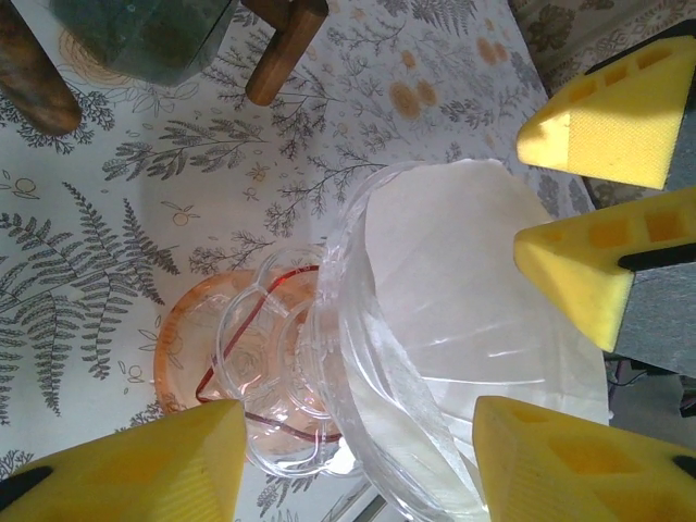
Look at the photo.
Judge whether pixel (324, 114) lies more than 15cm away from the camera. True or false? Answer: True
Judge whether pixel (76, 306) lies more than 10cm away from the camera. True or false? Answer: True
Judge whether pixel (491, 187) lies more than 20cm away from the camera. True or false? Answer: False
Judge whether pixel (506, 272) lies more than 40cm away from the camera. True or false? Answer: False
